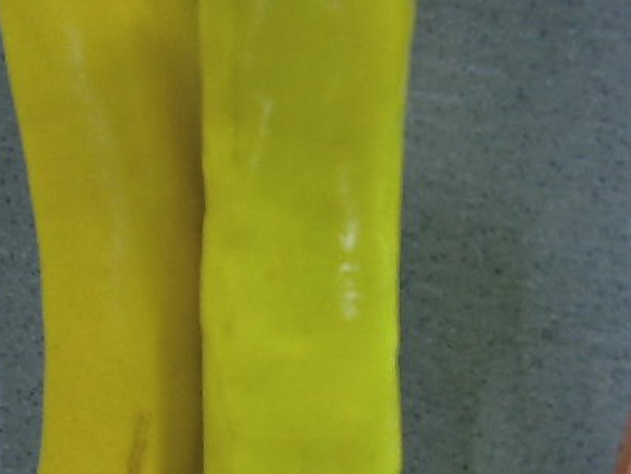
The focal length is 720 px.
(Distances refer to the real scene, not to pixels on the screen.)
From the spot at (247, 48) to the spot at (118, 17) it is 2.9 centimeters.
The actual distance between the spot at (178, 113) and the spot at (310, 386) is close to 5.3 centimeters.
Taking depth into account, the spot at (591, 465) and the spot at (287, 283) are 9.6 centimeters apart.
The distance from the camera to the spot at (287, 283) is 11.0 centimeters.
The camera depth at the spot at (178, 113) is 12.6 centimeters.
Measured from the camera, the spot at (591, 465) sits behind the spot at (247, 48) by 5.8 centimeters.
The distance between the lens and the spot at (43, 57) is 12.2 centimeters.
